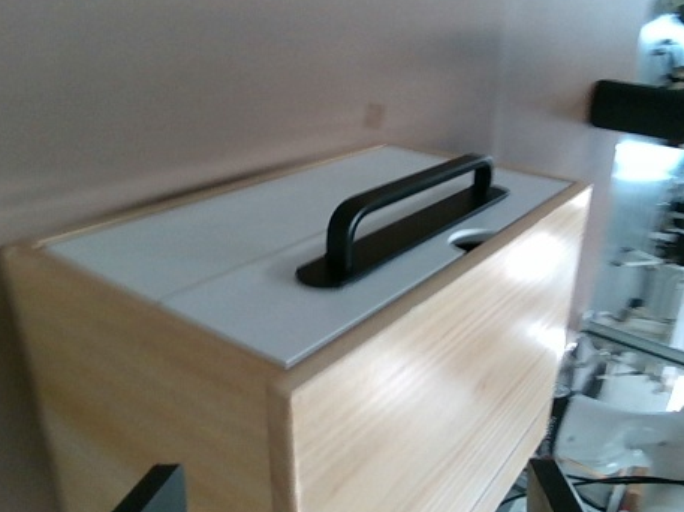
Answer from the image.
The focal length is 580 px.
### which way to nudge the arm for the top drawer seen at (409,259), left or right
right

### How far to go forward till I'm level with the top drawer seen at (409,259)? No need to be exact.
15 centimetres

